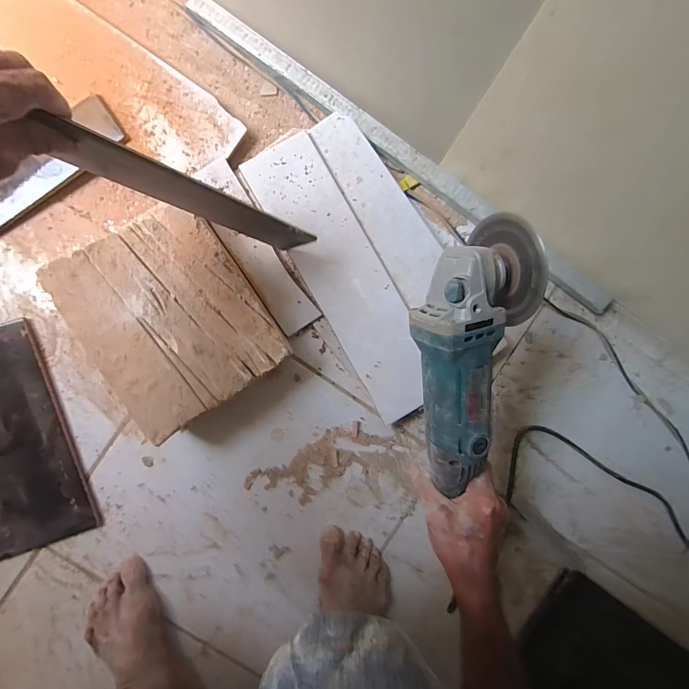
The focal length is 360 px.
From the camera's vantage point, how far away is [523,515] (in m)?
0.54

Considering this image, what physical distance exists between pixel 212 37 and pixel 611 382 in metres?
0.77

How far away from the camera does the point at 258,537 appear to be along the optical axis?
0.52 m

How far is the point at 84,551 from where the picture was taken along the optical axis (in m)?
0.50

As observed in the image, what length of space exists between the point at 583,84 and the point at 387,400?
39.2 cm

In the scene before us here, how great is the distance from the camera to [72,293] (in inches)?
16.80

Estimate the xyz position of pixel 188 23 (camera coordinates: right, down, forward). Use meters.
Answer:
(-0.219, -0.453, 0.510)

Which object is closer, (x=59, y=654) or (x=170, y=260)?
(x=170, y=260)

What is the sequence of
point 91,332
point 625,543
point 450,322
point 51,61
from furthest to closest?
1. point 625,543
2. point 51,61
3. point 91,332
4. point 450,322

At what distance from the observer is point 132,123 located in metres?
0.49

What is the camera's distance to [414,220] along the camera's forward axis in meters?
0.50

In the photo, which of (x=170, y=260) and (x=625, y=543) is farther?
(x=625, y=543)

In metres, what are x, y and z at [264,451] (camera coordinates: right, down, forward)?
(-0.115, 0.154, 0.518)

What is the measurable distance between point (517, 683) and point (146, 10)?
0.90 metres

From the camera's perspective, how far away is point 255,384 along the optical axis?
0.52 meters

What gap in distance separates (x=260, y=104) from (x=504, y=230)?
0.40 meters

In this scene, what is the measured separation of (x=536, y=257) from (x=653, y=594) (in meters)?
0.63

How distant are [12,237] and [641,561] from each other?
3.410 ft

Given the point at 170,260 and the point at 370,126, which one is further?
the point at 370,126

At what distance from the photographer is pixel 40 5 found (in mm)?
487

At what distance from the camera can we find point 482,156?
0.46 meters

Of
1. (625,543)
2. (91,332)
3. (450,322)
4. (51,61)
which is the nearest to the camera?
(450,322)

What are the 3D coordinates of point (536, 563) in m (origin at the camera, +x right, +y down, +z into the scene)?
(0.288, 0.330, 0.543)
